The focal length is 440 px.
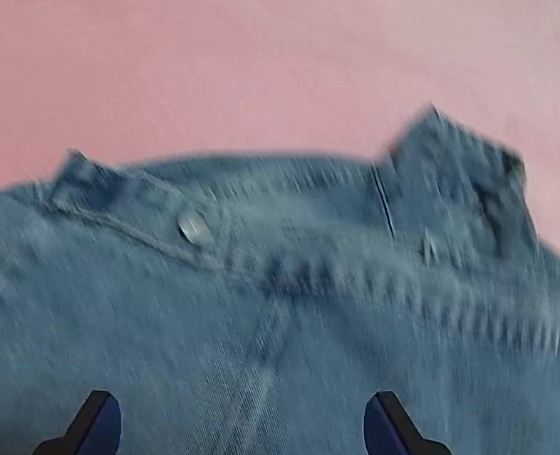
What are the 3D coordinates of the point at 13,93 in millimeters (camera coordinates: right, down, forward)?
(-198, -109, 280)

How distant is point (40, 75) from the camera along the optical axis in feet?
0.967

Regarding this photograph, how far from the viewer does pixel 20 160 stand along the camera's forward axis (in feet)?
0.842

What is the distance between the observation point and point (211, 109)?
12.40 inches

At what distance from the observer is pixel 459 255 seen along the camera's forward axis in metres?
0.297

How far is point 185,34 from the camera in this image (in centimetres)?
35.1

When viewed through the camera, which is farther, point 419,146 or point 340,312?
point 419,146

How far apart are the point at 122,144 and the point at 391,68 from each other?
0.265 metres

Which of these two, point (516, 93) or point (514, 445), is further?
point (516, 93)

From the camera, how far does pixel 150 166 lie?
0.271 meters

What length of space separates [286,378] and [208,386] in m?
0.043

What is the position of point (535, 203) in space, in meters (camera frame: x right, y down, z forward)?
(0.245, -0.030, 0.371)

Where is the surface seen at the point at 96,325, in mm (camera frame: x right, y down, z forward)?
(-95, 50, 211)

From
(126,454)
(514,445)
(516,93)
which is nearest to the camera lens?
(126,454)

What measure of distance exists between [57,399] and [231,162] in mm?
180

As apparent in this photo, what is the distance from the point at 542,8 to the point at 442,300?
760mm

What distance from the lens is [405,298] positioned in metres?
0.274

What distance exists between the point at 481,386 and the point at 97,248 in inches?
10.18

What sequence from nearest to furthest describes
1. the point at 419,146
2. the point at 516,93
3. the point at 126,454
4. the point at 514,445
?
the point at 126,454 < the point at 514,445 < the point at 419,146 < the point at 516,93

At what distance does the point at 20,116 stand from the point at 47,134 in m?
0.031

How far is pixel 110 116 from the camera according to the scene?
29.0cm

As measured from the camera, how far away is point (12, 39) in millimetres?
307

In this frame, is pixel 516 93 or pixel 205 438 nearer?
pixel 205 438
